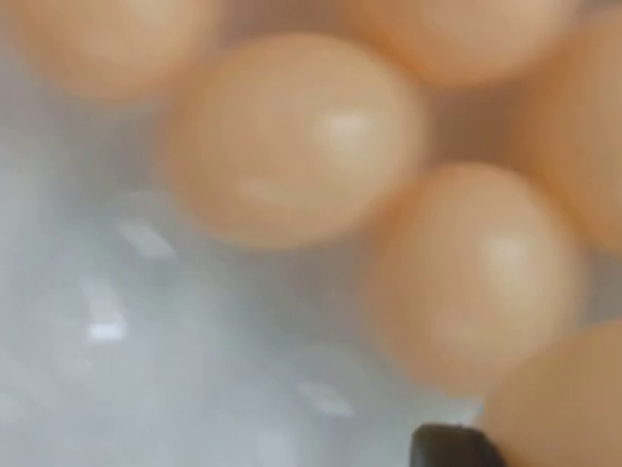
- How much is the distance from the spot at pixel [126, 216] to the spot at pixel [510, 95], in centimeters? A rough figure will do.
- approx. 9cm
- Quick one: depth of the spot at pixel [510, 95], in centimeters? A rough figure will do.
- approx. 24cm
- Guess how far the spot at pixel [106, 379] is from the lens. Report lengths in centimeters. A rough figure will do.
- approx. 26cm
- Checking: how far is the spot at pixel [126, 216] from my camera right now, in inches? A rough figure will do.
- approx. 10in
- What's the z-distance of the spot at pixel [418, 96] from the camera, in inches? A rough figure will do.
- approx. 9in
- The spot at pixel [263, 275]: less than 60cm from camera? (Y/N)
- Y
